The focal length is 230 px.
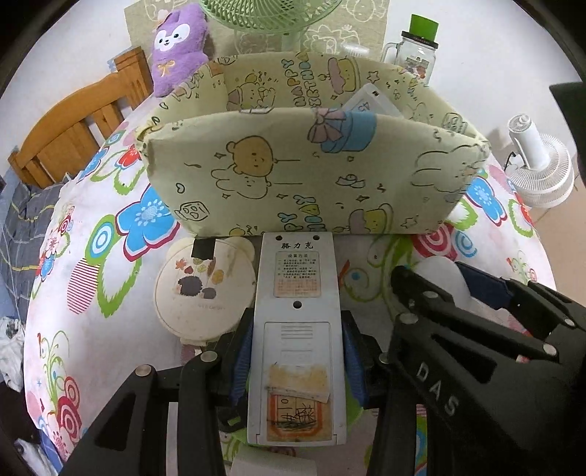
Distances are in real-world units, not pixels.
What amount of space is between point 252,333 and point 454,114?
0.185 meters

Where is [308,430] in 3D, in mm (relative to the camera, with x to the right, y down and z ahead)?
(5, 75, 75)

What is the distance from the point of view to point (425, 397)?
4.9cm

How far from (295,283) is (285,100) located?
18.7 cm

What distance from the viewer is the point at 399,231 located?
154 mm

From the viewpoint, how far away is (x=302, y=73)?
0.536ft

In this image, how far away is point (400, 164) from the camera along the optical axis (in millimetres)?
95

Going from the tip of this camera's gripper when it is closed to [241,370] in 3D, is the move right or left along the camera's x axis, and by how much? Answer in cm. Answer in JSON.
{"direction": "left", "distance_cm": 2.1}

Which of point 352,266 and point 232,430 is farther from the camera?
point 352,266

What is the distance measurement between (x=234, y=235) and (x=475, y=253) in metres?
0.211

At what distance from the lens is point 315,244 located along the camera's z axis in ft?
0.429

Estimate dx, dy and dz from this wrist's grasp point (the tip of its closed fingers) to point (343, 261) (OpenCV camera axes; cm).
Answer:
(3.4, -3.1, 2.7)

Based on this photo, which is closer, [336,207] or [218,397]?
[218,397]

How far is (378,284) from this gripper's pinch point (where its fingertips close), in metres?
0.063

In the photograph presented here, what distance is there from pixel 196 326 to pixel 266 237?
71 millimetres

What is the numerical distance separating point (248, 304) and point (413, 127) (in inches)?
5.12

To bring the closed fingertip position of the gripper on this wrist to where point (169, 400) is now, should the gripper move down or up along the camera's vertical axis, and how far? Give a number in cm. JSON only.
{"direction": "down", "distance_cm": 1.9}

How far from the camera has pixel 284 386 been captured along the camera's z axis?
8.8cm

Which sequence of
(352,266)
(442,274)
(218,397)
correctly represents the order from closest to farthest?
(218,397)
(442,274)
(352,266)

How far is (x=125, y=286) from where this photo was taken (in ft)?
0.477

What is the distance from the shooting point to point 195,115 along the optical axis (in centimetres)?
12.9

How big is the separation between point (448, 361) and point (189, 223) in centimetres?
15.4

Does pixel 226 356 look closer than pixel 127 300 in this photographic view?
Yes

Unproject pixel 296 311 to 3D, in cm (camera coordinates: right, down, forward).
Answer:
(0.0, 2.7, 10.8)

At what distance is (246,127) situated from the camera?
7.7 centimetres

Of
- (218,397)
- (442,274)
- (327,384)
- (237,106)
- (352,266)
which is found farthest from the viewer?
(237,106)

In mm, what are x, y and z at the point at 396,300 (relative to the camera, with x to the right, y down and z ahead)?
(70, 31, 143)
